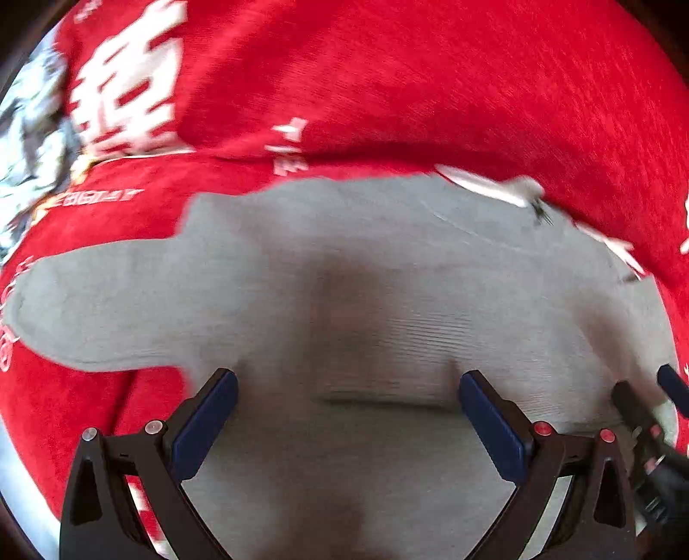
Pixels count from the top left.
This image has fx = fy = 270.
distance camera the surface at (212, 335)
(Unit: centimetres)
13.9cm
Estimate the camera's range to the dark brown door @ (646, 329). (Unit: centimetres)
I can't find the dark brown door in this picture.
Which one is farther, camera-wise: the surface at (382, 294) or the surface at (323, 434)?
the surface at (382, 294)
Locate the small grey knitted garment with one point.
(366, 280)
